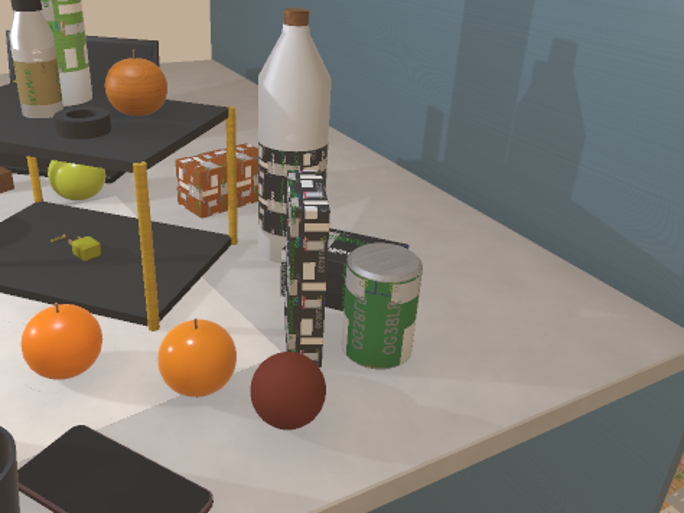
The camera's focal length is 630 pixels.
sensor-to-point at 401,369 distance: 65.1 cm
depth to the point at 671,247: 74.0 cm
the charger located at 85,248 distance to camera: 76.7 cm
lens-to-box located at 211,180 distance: 91.0 cm
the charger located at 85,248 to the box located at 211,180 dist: 21.5 cm
